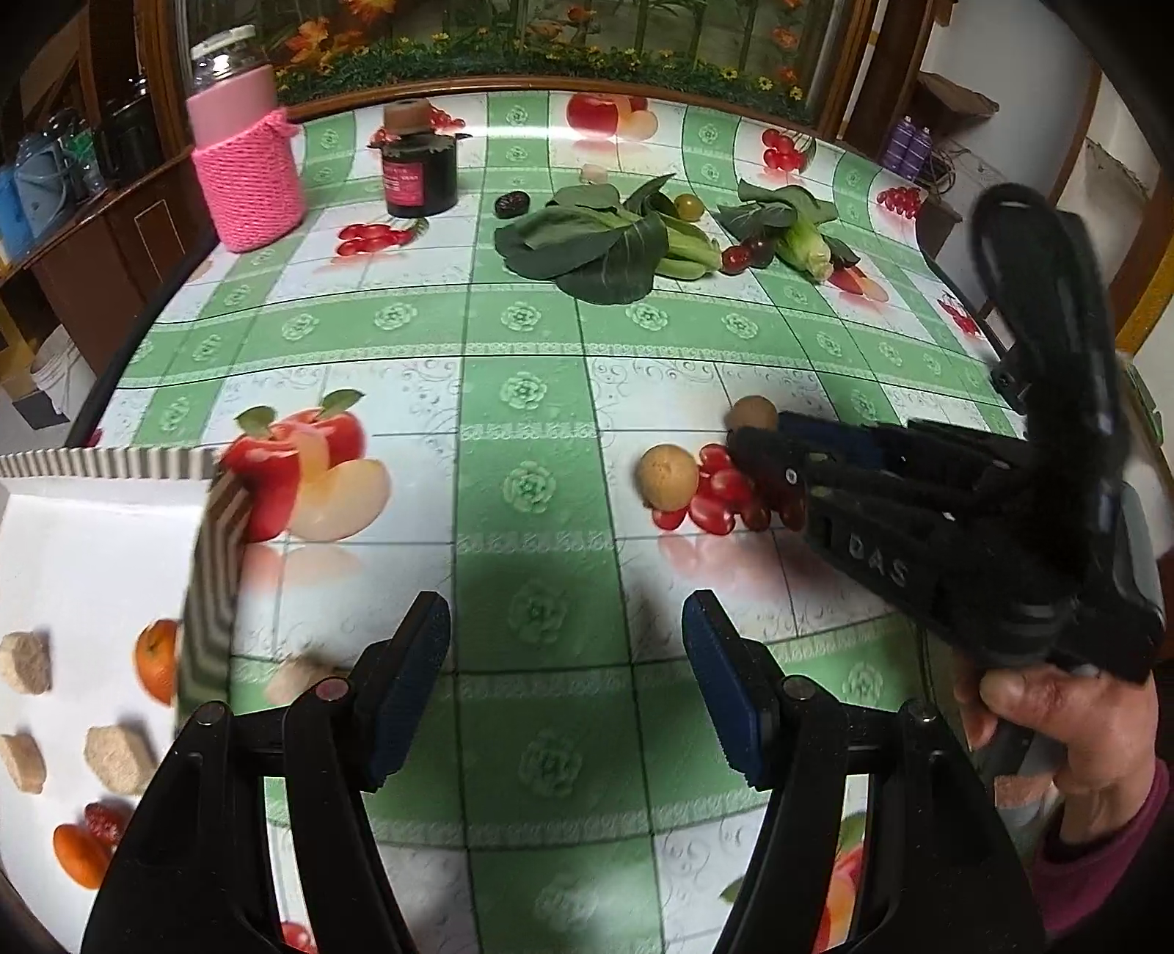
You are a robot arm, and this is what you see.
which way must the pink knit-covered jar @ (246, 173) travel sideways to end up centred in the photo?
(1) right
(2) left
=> (1) right
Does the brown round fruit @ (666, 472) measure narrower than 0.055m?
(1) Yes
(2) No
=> (1) Yes
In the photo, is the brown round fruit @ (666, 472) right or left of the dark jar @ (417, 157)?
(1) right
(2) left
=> (1) right
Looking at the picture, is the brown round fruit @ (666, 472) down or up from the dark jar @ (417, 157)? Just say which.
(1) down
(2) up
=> (1) down
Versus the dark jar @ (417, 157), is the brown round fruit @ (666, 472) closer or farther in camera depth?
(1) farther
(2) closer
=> (2) closer
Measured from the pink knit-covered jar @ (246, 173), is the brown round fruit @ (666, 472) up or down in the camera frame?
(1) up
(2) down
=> (2) down
